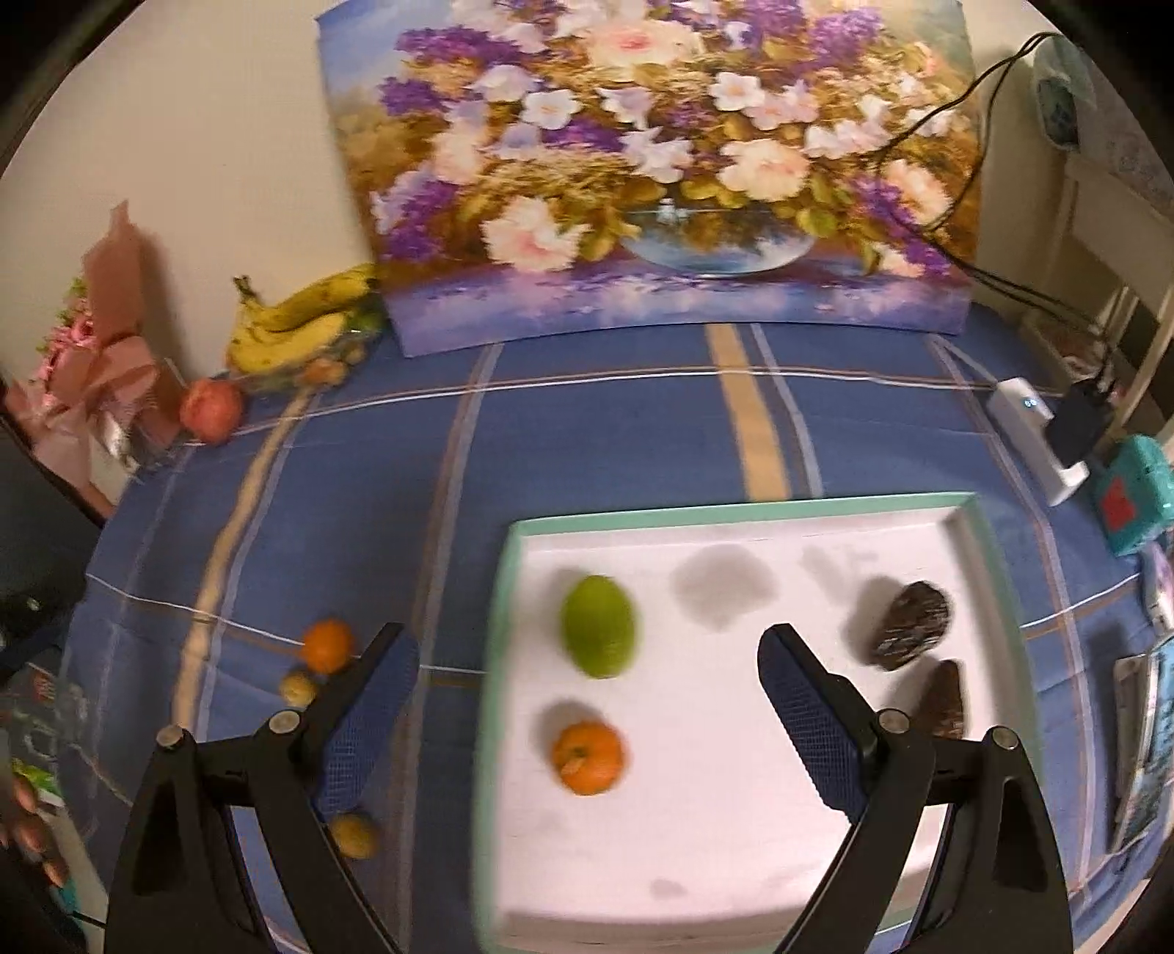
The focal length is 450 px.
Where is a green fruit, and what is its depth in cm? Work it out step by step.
Location: (596, 610)
Endpoints: (598, 576), (598, 677)
Span in the image = 677 - 576 = 101 px
True span ≈ 4.9 cm
Distance from the camera = focal length · true span / span in the image = 450 · 4.9 / 101 = 21.8 cm
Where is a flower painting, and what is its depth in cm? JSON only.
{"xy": [552, 166], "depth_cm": 28.4}
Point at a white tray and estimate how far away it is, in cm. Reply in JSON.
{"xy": [715, 839], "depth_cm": 16.3}
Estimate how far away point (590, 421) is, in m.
0.319
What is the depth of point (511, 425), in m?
0.329
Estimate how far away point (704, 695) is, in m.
0.206
